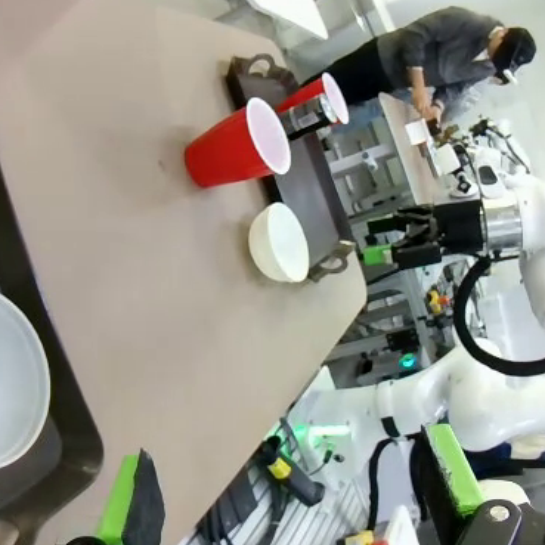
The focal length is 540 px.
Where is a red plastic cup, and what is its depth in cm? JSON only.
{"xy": [248, 146], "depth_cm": 61.4}
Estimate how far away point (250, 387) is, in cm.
67.2
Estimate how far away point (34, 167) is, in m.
0.455
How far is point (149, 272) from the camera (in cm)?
56.4
